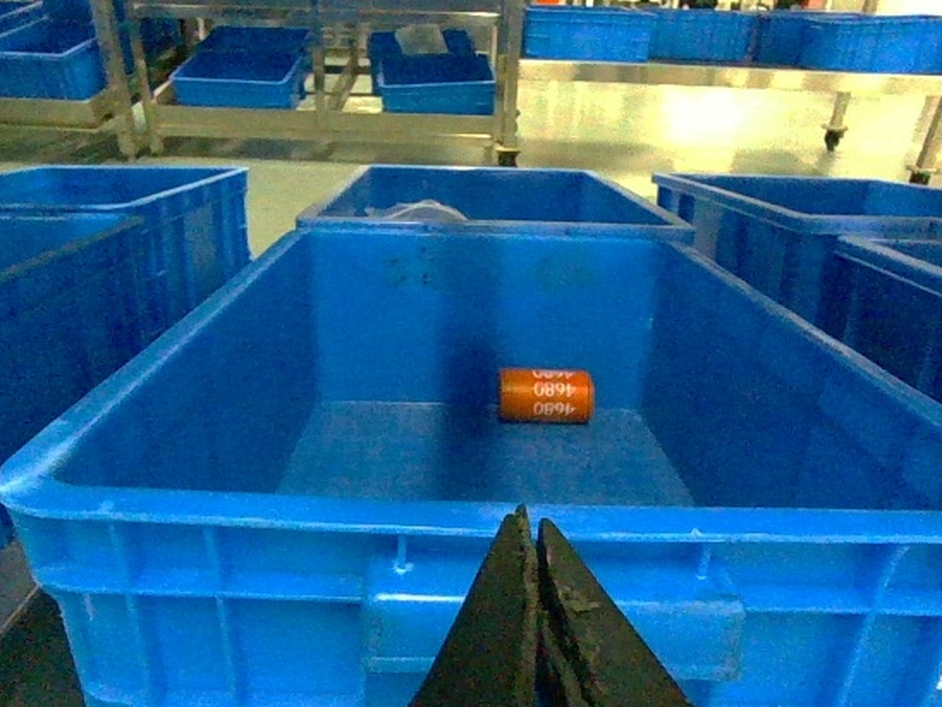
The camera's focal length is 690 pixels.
How far does the orange cap extend at its longest?
=> about 79 millimeters
will need to grip the orange cap, how wide is it
=> about 44 millimeters
Say the depth of the orange cap.
=> about 581 millimeters
